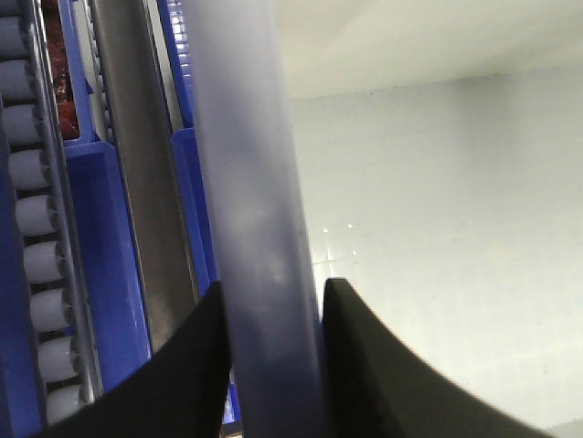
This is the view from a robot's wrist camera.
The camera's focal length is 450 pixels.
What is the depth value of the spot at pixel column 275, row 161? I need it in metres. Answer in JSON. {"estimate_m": 0.087}
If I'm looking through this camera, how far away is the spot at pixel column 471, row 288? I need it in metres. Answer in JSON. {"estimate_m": 0.306}
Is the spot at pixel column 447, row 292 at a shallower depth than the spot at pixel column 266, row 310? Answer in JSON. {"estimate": false}
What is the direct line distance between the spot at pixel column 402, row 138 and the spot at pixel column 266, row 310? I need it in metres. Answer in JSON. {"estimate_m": 0.233}
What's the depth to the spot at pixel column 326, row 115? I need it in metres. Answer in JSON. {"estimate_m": 0.290}
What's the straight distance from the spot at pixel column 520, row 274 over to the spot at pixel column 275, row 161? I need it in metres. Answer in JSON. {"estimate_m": 0.278}
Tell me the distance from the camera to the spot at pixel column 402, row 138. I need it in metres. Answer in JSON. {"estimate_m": 0.298}
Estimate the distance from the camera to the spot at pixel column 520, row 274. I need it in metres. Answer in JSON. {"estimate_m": 0.311}
